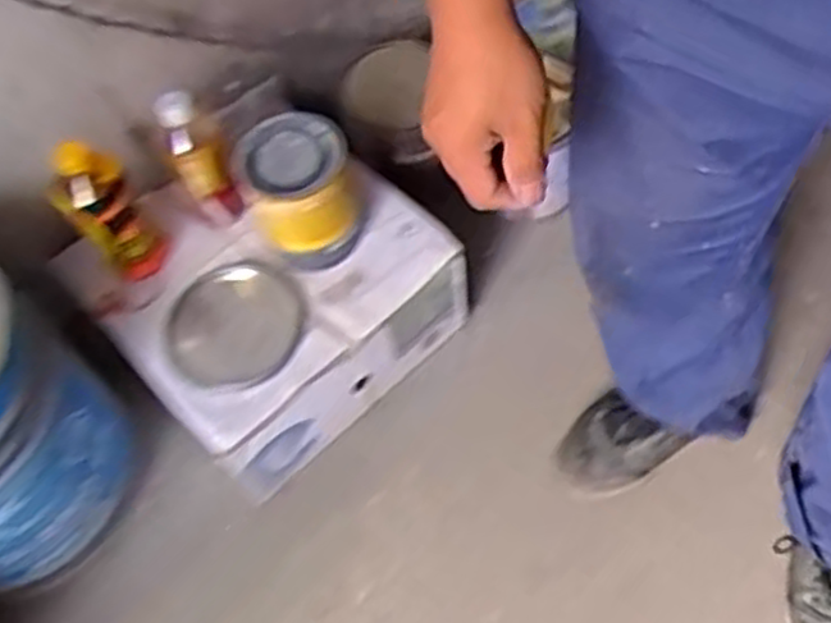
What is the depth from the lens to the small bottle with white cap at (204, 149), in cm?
97.1
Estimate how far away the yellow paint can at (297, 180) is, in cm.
97.5
